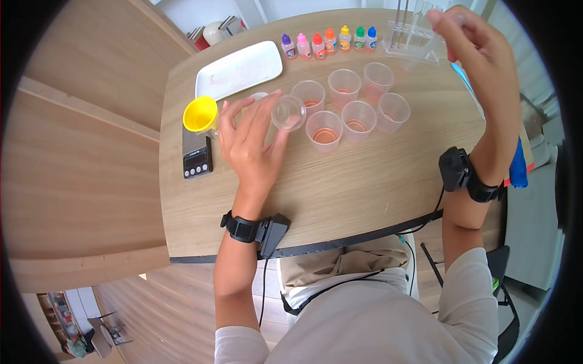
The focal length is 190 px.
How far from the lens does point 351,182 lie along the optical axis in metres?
0.298

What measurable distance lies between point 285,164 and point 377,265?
34.5 cm

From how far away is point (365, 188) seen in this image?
0.951 feet

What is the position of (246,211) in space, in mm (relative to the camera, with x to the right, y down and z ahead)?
(-54, 35, 256)

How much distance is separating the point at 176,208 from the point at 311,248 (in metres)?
0.303

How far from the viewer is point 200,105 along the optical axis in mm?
268

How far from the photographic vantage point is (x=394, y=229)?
277 mm

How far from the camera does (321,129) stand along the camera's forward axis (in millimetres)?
304

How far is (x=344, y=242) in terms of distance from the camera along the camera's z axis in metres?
0.293

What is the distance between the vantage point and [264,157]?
0.696ft

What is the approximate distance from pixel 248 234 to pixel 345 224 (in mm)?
156

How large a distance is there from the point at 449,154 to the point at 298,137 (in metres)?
0.248

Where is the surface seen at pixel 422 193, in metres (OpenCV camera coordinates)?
(0.242, 0.012, 0.261)

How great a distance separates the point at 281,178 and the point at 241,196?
0.310 feet

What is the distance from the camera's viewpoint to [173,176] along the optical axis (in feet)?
1.237

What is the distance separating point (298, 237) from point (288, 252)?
0.031m

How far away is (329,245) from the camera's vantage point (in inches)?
11.78

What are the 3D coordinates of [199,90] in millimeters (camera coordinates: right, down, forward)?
(-203, -228, 370)
